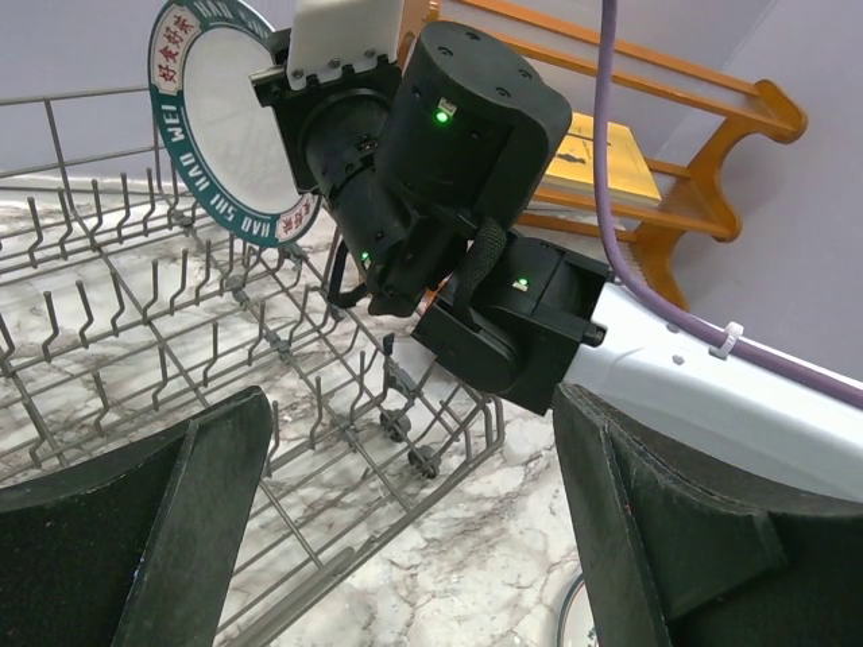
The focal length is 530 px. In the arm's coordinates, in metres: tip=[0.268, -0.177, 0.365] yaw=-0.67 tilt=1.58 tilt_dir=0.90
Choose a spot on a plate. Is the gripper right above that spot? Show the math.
Plate: pixel (220, 138)
Going straight down, the gripper lands at: (280, 638)
Gap right in the picture ~ -0.135 m
Gap up in the picture ~ 0.357 m
Picture right, in the arm's axes = (cos(yaw), sin(yaw)) = (cos(-0.67), sin(-0.67)) = (0.784, -0.621)
Picture up, in the arm's axes = (-sin(yaw), cos(yaw)) = (0.621, 0.784)
Move = gap right * picture right + gap up * picture up = -0.135 * (0.784, -0.621) + 0.357 * (0.621, 0.784) = (0.116, 0.364) m
New position = tip + move = (0.268, -0.177) + (0.116, 0.364) = (0.384, 0.187) m
Length of the move = sqrt(0.116**2 + 0.364**2) = 0.382 m
Lined up (within 0.02 m)? 0.382 >= 0.02, so no
